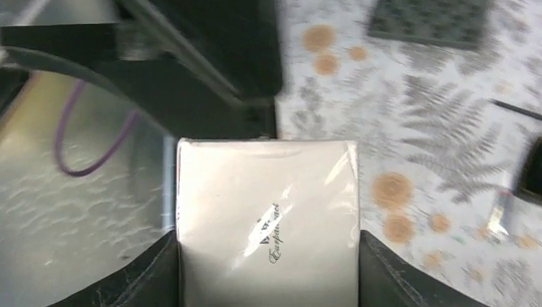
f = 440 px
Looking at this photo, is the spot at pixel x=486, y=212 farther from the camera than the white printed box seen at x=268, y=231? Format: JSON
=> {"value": true}
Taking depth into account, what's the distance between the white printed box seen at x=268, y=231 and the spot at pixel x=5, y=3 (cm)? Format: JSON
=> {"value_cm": 72}
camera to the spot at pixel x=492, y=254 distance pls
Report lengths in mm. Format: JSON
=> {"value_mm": 398}
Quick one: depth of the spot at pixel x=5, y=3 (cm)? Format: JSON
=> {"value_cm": 67}
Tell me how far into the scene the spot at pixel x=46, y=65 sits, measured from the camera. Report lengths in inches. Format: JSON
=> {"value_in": 8}
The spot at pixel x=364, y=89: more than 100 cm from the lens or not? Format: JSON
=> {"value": false}
